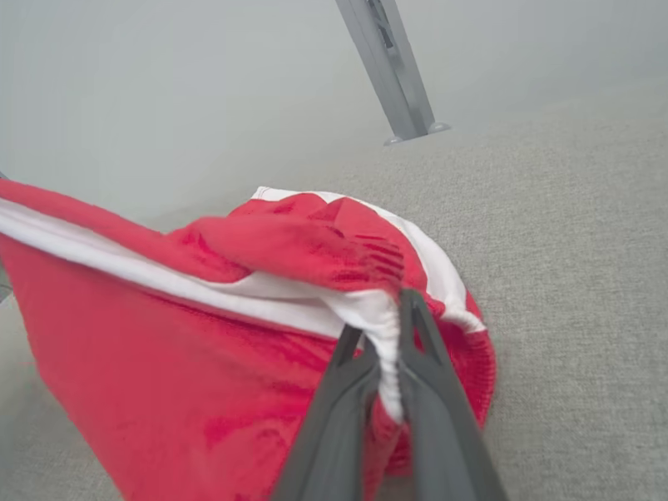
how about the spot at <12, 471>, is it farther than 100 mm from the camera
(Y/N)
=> Y
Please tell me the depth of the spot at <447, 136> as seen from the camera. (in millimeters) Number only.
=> 342
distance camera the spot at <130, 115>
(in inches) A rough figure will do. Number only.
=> 32
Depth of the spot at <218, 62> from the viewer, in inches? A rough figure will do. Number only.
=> 27
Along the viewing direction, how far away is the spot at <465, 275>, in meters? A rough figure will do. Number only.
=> 0.20
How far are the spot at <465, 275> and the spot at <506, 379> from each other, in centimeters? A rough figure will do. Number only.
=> 6
